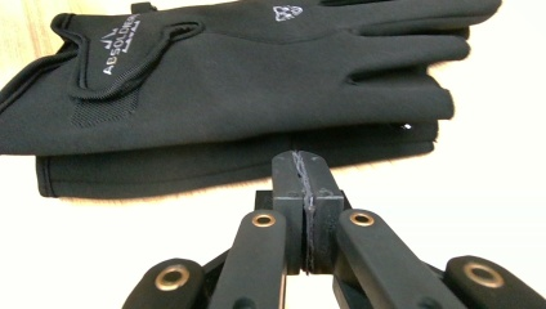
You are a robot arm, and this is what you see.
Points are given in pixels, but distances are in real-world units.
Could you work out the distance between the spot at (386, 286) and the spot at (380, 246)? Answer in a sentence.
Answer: It comes to 1.1cm.
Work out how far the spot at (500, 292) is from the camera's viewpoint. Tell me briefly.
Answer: Maybe 4.7cm.
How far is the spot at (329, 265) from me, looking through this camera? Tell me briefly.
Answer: About 7.5cm.
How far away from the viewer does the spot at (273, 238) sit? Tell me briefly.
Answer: Roughly 6.0cm.
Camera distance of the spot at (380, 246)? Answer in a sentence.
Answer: It's 5.7cm away.
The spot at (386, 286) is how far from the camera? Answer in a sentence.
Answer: The spot at (386, 286) sits about 4.8cm away.
